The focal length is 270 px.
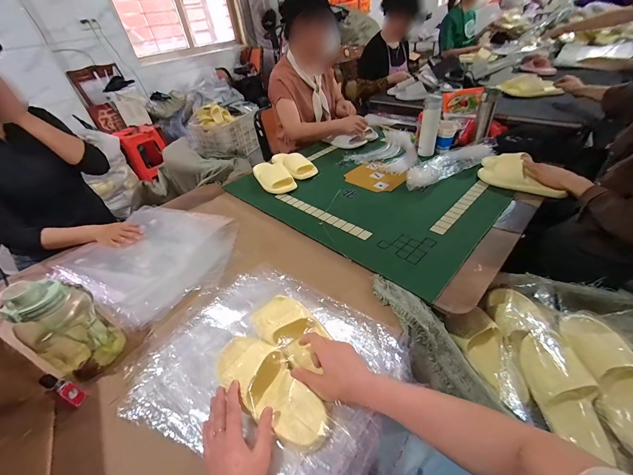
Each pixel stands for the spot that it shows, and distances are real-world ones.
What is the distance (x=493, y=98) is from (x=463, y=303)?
36.43 inches

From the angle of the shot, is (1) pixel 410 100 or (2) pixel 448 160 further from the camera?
(1) pixel 410 100

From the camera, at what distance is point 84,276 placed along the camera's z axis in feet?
2.361

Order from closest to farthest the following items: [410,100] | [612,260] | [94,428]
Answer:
[94,428] → [612,260] → [410,100]

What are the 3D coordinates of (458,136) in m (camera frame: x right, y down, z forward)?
(0.627, -0.446, 1.211)

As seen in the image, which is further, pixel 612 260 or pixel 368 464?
pixel 612 260

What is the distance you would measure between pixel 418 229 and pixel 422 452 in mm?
511

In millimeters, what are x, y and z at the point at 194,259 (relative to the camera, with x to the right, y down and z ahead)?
(-331, 60, 746)

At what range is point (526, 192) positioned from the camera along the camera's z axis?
87.2cm

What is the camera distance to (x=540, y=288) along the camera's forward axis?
0.669 meters

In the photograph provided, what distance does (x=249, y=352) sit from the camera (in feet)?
1.617

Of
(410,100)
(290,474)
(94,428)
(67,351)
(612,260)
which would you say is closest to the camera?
(290,474)

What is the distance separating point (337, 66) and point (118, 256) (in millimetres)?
2174

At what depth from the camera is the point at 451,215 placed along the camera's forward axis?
81.9cm

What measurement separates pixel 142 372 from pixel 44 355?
165 millimetres

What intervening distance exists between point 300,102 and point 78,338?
1247 mm

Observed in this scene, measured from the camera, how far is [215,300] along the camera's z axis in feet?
2.048

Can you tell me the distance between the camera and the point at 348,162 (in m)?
1.182

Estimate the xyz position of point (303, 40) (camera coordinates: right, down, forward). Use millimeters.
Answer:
(-63, -976, 1363)

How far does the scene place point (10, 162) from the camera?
818 millimetres

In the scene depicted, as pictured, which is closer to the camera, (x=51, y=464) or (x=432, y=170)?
(x=51, y=464)

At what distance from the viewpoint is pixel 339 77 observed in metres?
2.248

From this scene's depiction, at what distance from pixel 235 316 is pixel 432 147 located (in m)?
1.024
